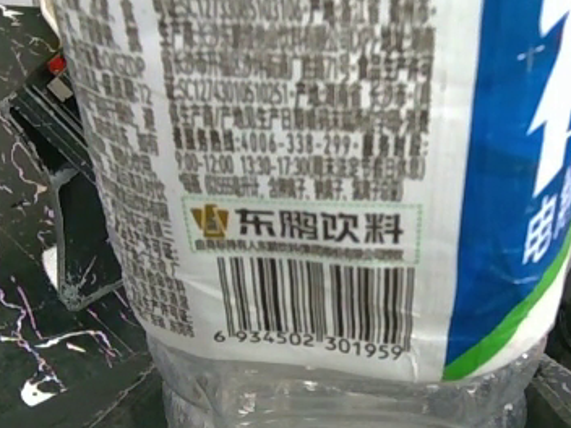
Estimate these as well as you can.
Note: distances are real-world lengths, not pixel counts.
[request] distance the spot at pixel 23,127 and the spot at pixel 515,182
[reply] 26.4 cm
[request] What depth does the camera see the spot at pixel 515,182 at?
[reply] 6.1 cm
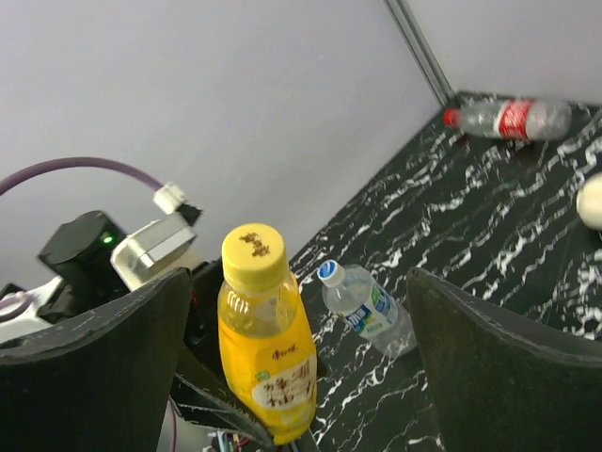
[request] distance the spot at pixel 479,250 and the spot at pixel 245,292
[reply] 50.2 cm
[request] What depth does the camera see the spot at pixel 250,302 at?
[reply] 17.9 cm
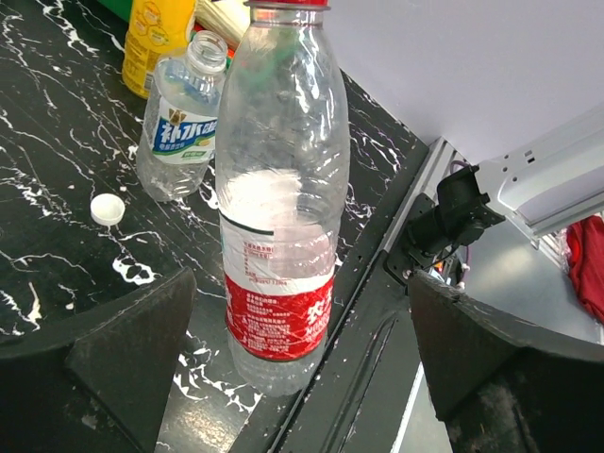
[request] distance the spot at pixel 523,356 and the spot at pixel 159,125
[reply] 32.2 cm
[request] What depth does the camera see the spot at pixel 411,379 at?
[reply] 47.1 cm
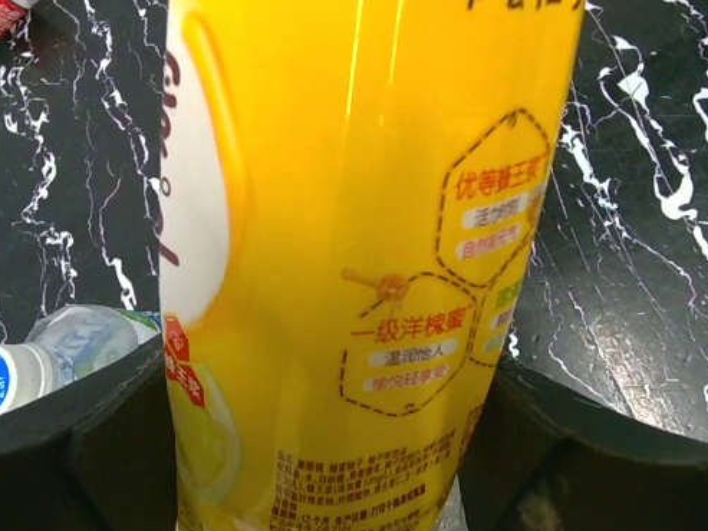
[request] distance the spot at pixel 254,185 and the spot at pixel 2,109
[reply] 57.8 cm
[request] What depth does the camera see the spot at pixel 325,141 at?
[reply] 6.3 cm
